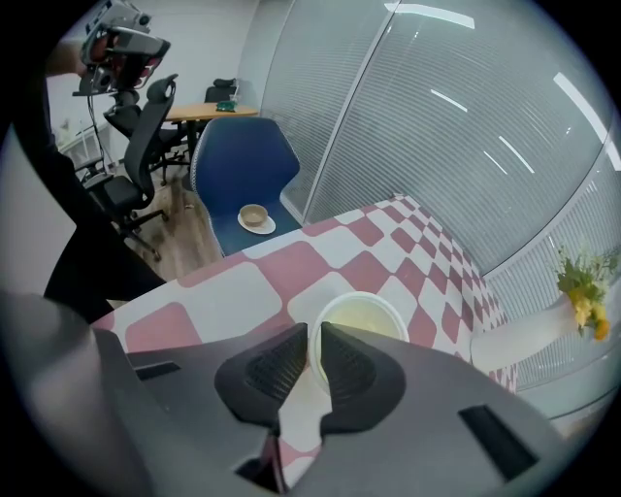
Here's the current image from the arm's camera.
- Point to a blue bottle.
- not in frame
